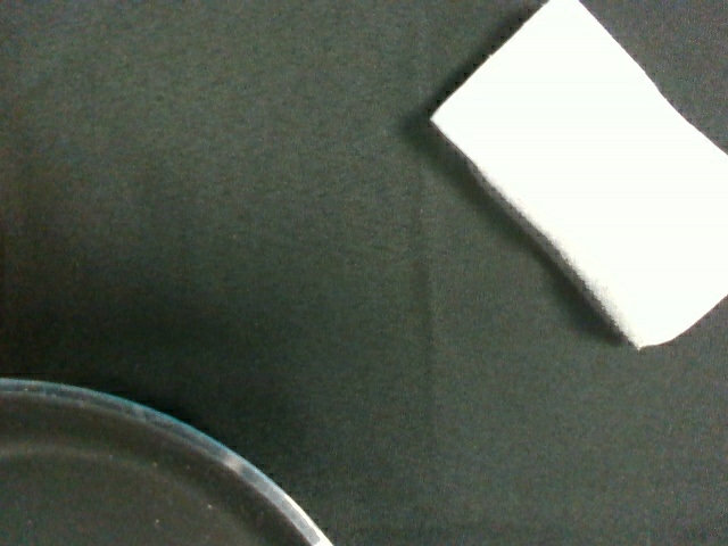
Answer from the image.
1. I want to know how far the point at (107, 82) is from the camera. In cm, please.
around 22.9 centimetres
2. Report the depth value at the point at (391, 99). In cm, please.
around 22.7 centimetres
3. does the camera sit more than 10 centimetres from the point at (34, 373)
yes
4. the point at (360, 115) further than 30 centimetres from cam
no
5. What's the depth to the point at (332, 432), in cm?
around 22.8 centimetres
